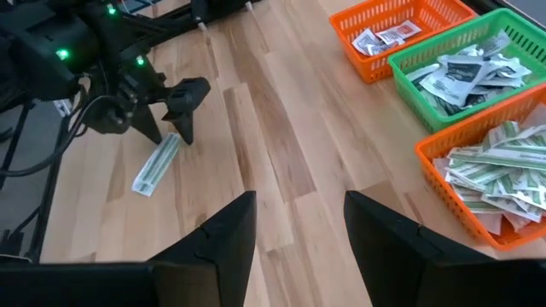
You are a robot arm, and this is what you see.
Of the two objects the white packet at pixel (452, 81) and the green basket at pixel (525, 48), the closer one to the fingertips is the white packet.
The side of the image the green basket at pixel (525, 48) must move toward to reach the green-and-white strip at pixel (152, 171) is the left.
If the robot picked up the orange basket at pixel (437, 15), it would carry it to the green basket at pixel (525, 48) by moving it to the right in the frame.
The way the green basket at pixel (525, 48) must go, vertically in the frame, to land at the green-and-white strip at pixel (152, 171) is down.
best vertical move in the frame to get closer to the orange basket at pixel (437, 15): up
